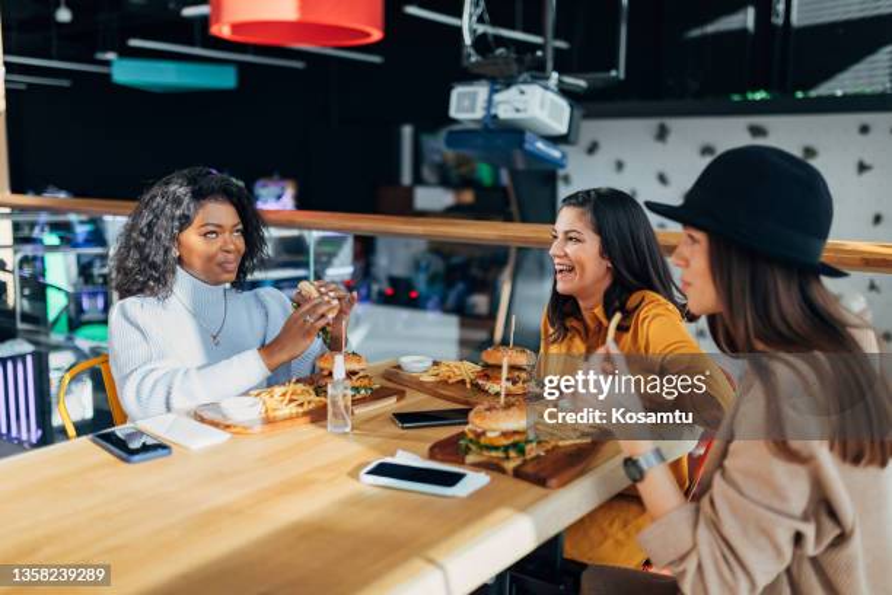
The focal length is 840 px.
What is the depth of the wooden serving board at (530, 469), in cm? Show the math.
Edges: (427, 454), (593, 463)
Actual size parallel to the image plane ≈ 34.4 cm
Apparent size = sqrt((593 - 427)^2 + (463 - 454)^2) = 166 px
Distance from the camera = focal length * actual size / apparent size = 840 * 34.4 / 166 = 174.1 cm
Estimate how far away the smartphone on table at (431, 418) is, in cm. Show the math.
Edges: (393, 421), (468, 415)
Actual size parallel to the image plane ≈ 18.4 cm
Apparent size = sqrt((468 - 393)^2 + (421 - 415)^2) = 75 px
Distance from the camera = focal length * actual size / apparent size = 840 * 18.4 / 75 = 206.1 cm
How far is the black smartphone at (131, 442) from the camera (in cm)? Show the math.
Edges: (90, 438), (171, 452)
Actual size parallel to the image plane ≈ 17.9 cm
Apparent size = sqrt((171 - 90)^2 + (452 - 438)^2) = 82 px
Distance from the camera = focal length * actual size / apparent size = 840 * 17.9 / 82 = 183.4 cm
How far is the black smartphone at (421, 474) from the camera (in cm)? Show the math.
Edges: (370, 467), (461, 480)
Actual size parallel to the image plane ≈ 18.4 cm
Apparent size = sqrt((461 - 370)^2 + (480 - 467)^2) = 92 px
Distance from the camera = focal length * actual size / apparent size = 840 * 18.4 / 92 = 168.0 cm
